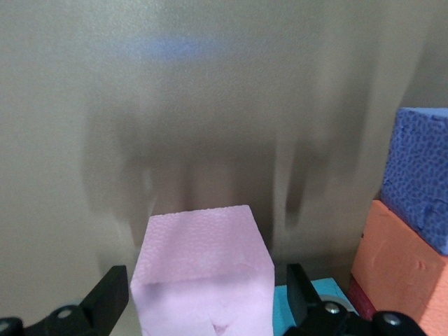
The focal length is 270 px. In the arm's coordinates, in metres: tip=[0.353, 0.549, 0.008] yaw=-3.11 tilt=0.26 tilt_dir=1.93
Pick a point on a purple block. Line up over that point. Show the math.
Purple block: pixel (420, 175)
Going straight down, the gripper lands at: (206, 252)
Error right in the picture ≈ 0.113 m
Error up in the picture ≈ 0.059 m
Picture right, in the arm's axes = (cos(yaw), sin(yaw)) = (cos(-3.11), sin(-3.11)) = (-1.000, -0.032)
Picture up, in the arm's axes = (-sin(yaw), cos(yaw)) = (0.032, -1.000)
Move = error right * picture right + error up * picture up = 0.113 * (-1.000, -0.032) + 0.059 * (0.032, -1.000) = (-0.111, -0.063) m
Target = tip + move = (0.353, 0.549) + (-0.111, -0.063) = (0.242, 0.486) m
Distance to move = sqrt((-0.111)^2 + (-0.063)^2) = 0.128 m
Lined up to begin with (within 0.02 m)? 0.128 >= 0.02, so no
